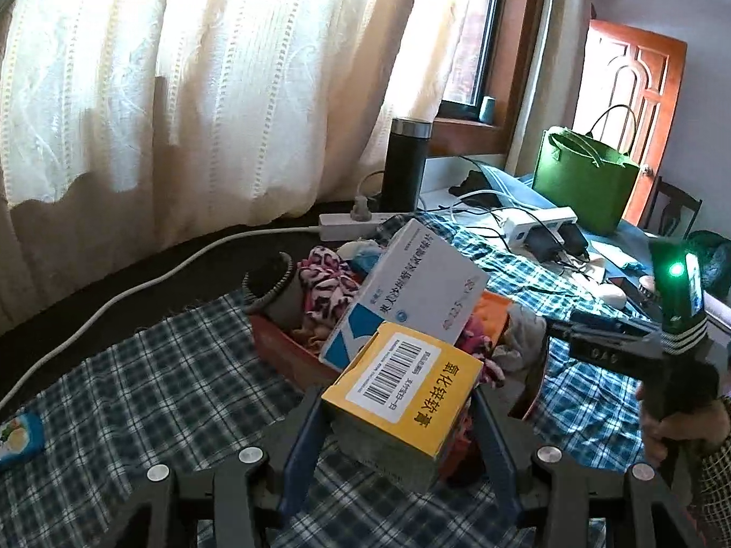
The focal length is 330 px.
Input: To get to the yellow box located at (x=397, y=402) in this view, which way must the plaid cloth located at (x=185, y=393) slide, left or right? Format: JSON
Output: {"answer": "right"}
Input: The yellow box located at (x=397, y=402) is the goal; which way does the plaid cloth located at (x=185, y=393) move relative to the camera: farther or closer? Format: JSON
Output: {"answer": "closer"}
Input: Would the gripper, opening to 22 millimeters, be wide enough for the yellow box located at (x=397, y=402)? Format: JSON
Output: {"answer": false}
